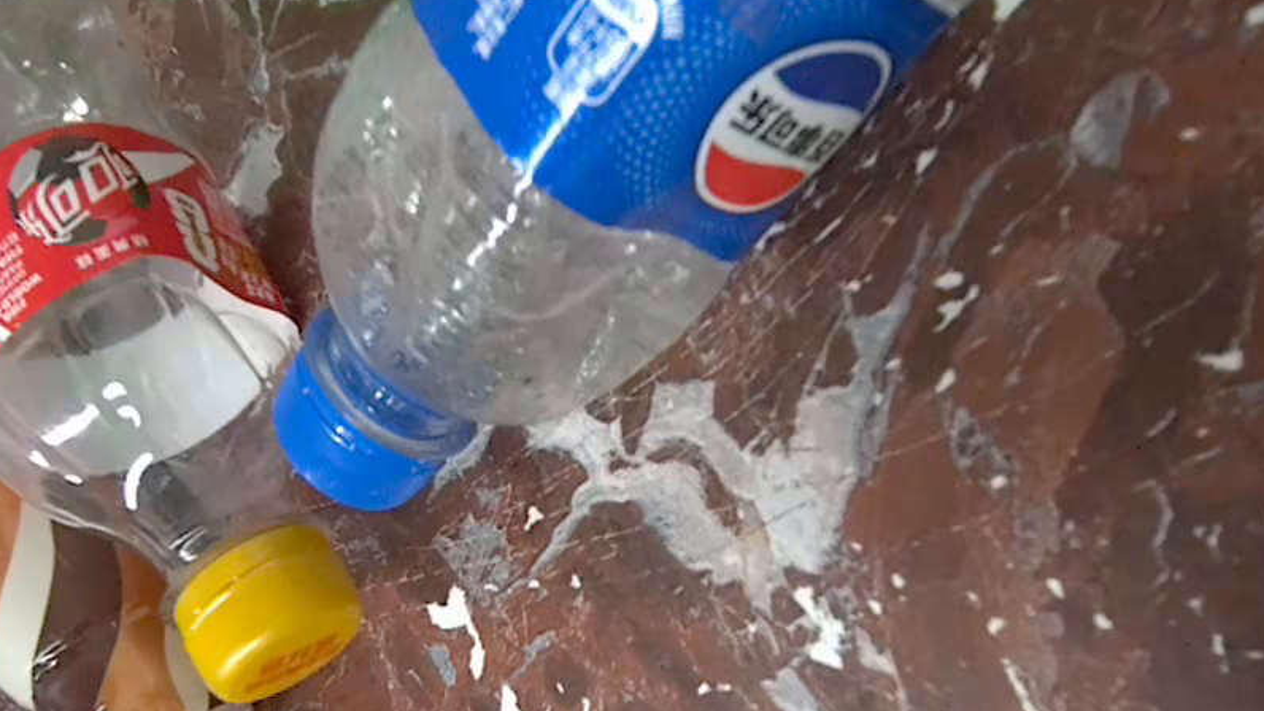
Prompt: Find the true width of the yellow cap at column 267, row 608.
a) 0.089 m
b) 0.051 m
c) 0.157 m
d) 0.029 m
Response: d)

